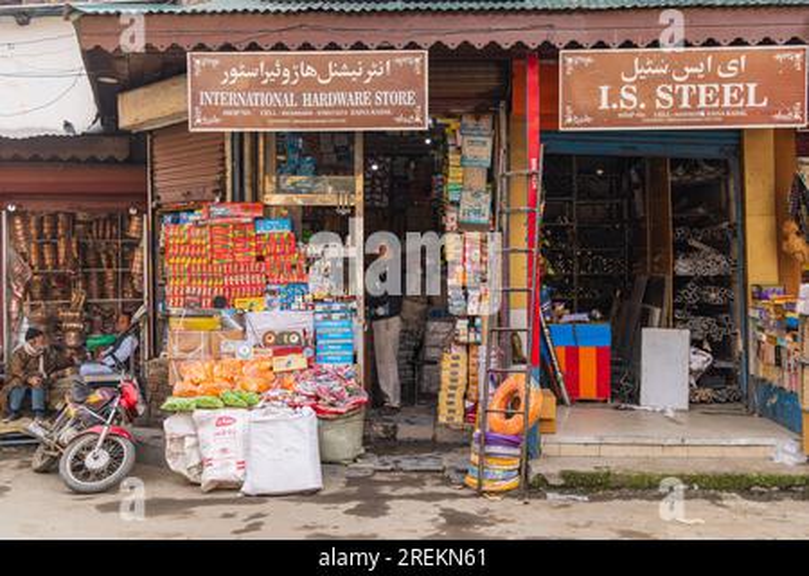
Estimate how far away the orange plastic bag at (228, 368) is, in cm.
885.9
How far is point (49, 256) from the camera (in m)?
12.125
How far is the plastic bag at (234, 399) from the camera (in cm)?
815.6
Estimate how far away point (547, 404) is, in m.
8.496
